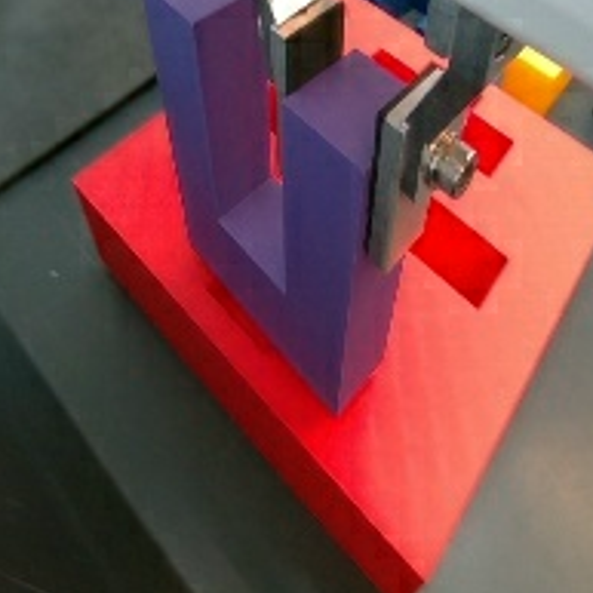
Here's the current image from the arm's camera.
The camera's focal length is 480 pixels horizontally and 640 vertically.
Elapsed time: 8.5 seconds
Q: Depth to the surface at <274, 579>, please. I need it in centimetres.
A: 22.6
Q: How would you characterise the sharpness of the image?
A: Somewhat soft and low in resolution.
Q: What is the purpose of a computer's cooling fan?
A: A cooling fan moves air through the computer to carry heat away from its components.
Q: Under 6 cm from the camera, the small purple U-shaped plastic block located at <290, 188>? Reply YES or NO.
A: NO.
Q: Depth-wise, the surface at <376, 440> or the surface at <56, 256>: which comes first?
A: surface at <376, 440>
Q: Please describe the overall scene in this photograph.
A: A purple U-shaped block stands on a thick red base that has rectangular openings in its top, and metal gripper fingers are positioned at one arm of the purple block. The base rests on a dark grey surface. A yellow object and part of something blue are visible near the top of the view.
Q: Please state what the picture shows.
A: The picture shows a gripper at a purple U-shaped block that is upright on a red slotted base.
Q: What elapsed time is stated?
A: The stated elapsed time is 8.5 seconds.
